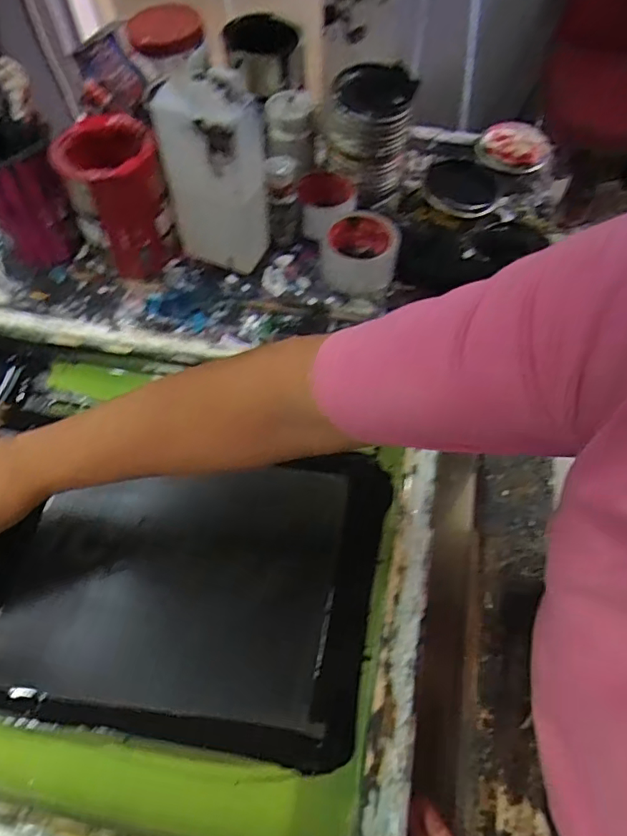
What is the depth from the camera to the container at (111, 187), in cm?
64.6
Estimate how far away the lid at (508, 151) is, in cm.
81.7
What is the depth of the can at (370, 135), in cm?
69.9
